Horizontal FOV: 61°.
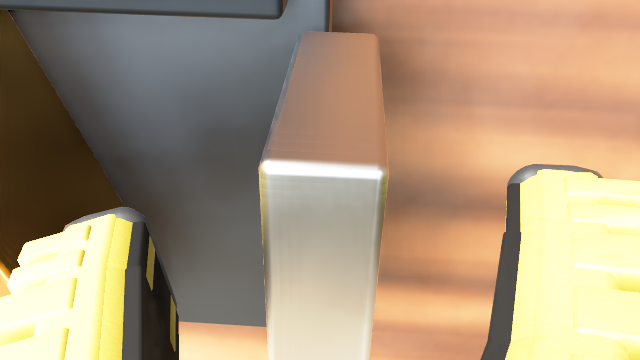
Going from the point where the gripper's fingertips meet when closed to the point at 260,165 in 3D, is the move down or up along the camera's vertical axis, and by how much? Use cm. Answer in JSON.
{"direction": "up", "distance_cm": 2.1}

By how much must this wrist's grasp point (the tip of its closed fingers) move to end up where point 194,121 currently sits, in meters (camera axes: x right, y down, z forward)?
(-0.037, -0.035, 0.034)

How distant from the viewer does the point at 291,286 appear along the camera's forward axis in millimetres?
94

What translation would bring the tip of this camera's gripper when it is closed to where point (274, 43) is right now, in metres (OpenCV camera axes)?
(-0.013, -0.053, 0.020)

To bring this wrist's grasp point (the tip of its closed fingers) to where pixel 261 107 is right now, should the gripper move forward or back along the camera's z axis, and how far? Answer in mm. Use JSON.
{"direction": "forward", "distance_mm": 30}

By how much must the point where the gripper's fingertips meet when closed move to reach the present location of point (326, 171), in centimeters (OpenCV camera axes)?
(-0.1, -2.0, -3.6)

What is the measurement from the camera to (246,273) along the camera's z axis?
7.11 inches

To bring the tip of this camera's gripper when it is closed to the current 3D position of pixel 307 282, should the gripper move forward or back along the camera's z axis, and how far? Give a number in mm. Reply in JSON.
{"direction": "back", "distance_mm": 23}

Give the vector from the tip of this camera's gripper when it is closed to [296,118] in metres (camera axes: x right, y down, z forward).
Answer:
(-0.006, -0.029, -0.023)

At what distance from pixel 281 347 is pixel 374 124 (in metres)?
0.046

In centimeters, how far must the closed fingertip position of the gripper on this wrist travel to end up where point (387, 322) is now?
10.8

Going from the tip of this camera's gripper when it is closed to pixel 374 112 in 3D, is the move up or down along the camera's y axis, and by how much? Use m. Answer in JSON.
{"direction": "up", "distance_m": 0.031}

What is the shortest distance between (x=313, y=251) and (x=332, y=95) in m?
0.030

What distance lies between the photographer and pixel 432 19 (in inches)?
5.86

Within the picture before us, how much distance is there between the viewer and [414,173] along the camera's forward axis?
17.6cm

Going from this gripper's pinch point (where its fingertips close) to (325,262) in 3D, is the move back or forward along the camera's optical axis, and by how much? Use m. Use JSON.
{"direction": "back", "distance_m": 0.026}

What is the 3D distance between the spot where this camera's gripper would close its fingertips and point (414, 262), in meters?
0.087

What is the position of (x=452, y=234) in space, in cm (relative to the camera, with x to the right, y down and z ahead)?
(4.6, 1.9, 18.9)

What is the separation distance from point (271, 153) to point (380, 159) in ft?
0.055

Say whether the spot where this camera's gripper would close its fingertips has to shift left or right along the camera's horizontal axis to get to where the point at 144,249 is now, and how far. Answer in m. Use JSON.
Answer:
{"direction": "left", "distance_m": 0.037}
